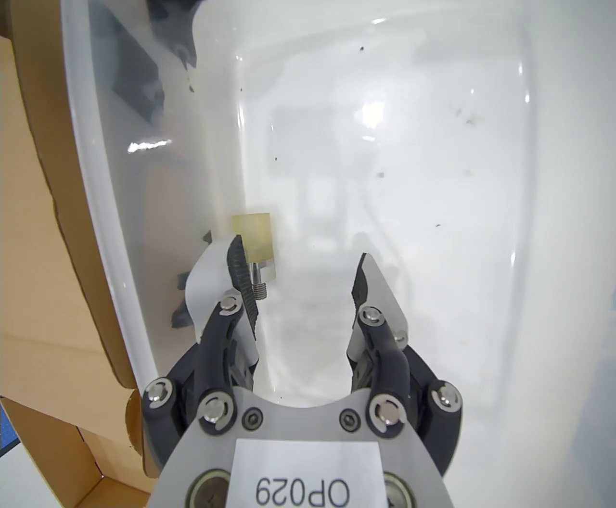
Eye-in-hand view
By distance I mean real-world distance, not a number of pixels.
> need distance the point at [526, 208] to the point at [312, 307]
14.4 cm
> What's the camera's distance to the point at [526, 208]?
12.5 cm
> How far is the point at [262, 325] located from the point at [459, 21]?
22.9 cm
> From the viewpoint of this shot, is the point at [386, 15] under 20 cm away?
yes
